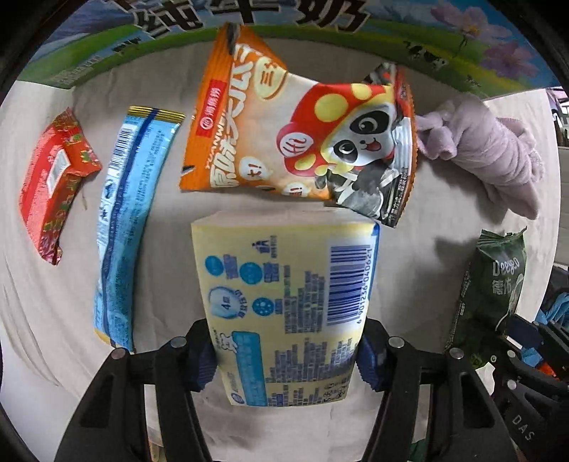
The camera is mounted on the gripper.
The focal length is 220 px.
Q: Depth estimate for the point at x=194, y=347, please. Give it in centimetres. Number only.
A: 7.5
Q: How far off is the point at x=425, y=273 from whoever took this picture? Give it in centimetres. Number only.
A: 11.5
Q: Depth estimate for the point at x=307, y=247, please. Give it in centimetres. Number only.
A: 6.4
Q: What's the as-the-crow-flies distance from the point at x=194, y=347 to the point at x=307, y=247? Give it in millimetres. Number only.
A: 60
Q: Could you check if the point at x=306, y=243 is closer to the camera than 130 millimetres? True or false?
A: True.
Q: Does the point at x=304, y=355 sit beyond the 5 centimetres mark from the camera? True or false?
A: True.
